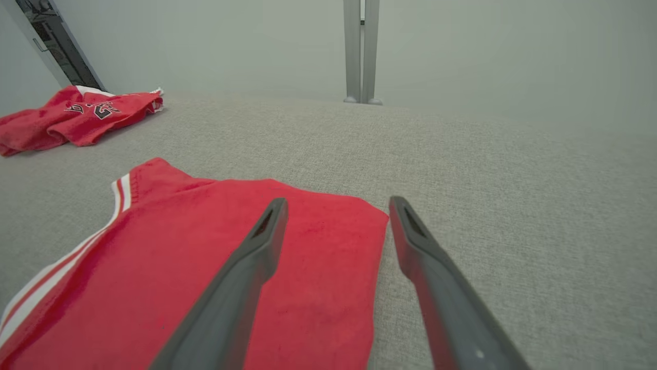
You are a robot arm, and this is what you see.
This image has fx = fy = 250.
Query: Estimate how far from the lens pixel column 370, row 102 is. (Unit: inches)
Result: 27.1 inches
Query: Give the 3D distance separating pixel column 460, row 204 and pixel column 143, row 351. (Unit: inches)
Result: 9.0 inches
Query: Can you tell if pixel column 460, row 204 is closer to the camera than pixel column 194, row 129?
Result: yes
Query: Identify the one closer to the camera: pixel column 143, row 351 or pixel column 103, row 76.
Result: pixel column 143, row 351
